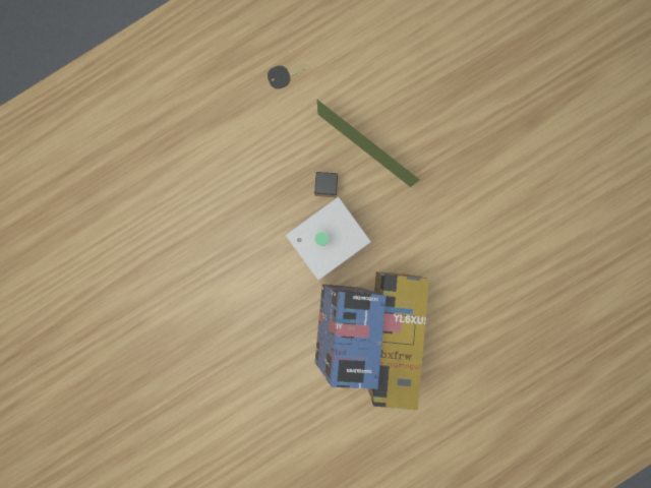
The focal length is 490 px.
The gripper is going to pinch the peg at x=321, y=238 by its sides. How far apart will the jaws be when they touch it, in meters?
0.013

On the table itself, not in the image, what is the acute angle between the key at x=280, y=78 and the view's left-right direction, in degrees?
21

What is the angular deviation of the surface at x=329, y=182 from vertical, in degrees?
90

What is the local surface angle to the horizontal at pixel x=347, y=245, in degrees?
0

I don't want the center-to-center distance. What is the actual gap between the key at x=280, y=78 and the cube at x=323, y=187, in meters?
0.112

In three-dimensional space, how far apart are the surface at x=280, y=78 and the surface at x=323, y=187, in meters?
0.144

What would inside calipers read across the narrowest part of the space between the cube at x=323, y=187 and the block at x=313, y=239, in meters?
0.007

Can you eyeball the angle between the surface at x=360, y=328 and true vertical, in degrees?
80

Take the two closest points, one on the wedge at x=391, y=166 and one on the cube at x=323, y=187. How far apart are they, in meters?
0.044

